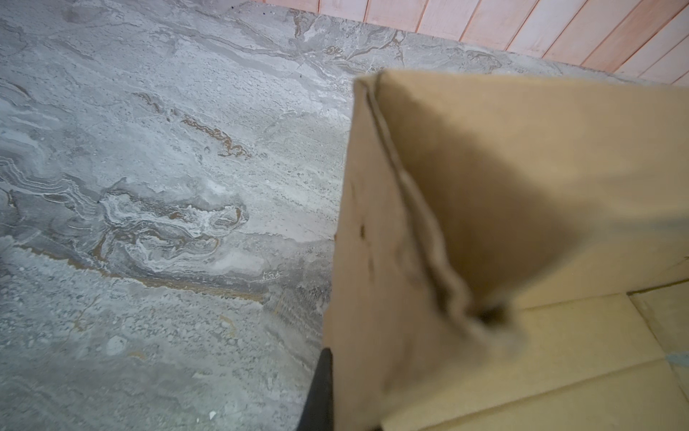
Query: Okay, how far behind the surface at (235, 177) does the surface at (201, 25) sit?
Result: 2.9 inches.
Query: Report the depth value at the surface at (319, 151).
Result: 9.1 inches.
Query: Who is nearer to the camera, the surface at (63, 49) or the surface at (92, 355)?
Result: The surface at (92, 355).
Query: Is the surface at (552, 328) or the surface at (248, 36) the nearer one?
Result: The surface at (552, 328).
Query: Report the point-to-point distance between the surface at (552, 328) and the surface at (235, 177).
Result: 10.8 inches.
